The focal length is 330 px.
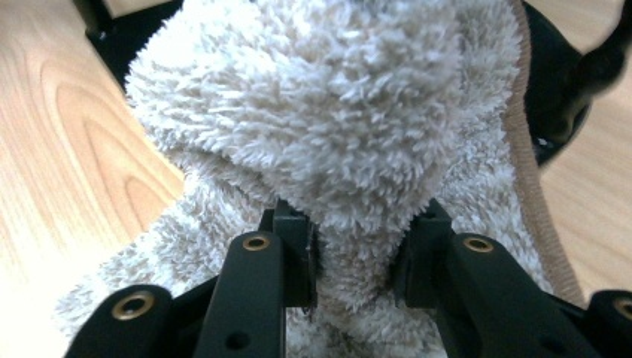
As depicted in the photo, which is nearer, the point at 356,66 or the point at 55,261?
the point at 356,66

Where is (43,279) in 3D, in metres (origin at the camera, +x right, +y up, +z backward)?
(-0.101, -0.037, -0.119)

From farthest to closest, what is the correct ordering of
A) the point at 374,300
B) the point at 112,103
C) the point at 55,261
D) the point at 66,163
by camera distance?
the point at 112,103 → the point at 66,163 → the point at 55,261 → the point at 374,300

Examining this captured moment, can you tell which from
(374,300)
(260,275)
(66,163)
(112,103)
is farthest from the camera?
(112,103)

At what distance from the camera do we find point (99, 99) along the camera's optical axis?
0.18m

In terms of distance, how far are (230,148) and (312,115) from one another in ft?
0.07

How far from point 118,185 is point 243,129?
100mm

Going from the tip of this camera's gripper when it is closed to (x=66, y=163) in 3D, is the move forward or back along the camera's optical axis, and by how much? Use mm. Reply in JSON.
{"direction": "forward", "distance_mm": 39}

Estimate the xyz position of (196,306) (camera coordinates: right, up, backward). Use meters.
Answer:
(-0.024, -0.026, -0.065)

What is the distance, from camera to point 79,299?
3.60 inches

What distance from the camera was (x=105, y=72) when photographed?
0.19m

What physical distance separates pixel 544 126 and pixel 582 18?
0.16m

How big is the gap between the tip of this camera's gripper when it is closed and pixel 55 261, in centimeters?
11.2

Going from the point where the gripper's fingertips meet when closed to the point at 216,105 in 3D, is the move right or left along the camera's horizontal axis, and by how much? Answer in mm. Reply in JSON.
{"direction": "left", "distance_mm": 32}

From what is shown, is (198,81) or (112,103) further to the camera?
(112,103)

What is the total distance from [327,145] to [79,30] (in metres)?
0.24

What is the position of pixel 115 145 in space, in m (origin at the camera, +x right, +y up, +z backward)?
(-0.098, 0.016, -0.159)

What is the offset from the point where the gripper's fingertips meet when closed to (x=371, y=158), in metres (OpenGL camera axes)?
(0.004, 0.011, 0.040)

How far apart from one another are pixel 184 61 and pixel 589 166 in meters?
0.18

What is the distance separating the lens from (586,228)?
13.6 cm

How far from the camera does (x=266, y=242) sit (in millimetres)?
74

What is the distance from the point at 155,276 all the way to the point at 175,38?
0.220ft

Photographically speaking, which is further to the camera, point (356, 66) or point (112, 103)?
point (112, 103)

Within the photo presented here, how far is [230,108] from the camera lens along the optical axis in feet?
0.25

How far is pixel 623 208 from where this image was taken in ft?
0.47

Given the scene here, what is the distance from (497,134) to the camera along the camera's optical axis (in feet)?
0.35

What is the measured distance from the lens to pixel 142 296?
0.06 metres
